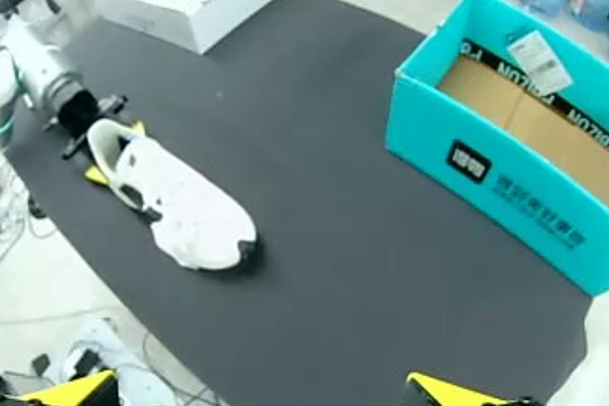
Rejecting the object shown higher in the frame, which of the shoe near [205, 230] or the teal cardboard shoebox would be chosen?
the shoe
If the picture were reflected across its vertical centre line, is the shoe then to the right or left of the teal cardboard shoebox?
right
Would a gripper moving from the teal cardboard shoebox to the shoe need to go rightward in the frame?
no
